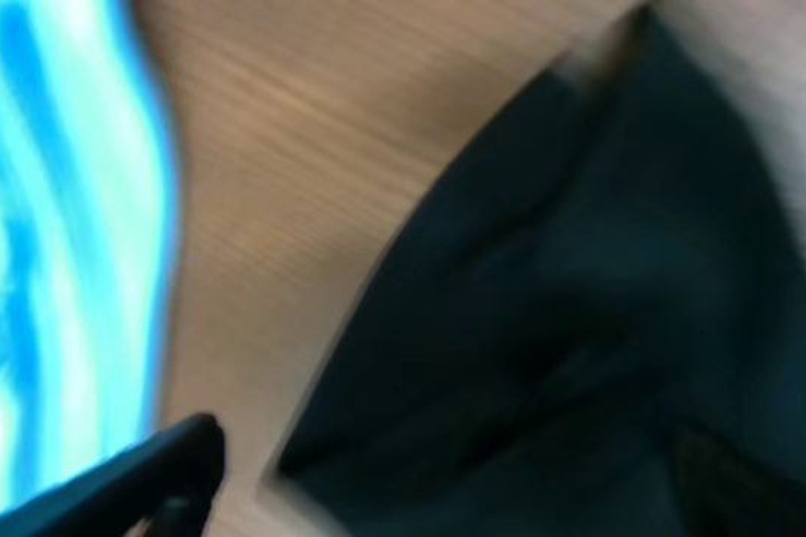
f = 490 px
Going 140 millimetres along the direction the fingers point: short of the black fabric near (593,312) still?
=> Nope.
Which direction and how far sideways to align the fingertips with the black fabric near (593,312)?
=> Estimate: 4.9 centimetres right.
